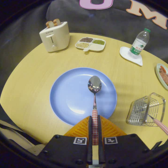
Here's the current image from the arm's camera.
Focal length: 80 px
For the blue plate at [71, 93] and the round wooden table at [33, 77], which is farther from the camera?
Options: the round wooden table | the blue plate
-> the round wooden table
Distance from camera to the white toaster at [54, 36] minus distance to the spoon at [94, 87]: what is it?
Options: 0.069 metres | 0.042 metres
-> 0.069 metres
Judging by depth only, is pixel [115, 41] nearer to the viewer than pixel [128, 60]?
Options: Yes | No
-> No
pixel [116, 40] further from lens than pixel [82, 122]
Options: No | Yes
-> Yes
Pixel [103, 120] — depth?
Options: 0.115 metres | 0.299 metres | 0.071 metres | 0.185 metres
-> 0.115 metres
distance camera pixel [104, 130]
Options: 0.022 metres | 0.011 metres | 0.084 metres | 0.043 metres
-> 0.084 metres
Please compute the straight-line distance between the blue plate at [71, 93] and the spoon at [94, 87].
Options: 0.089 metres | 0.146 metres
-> 0.089 metres
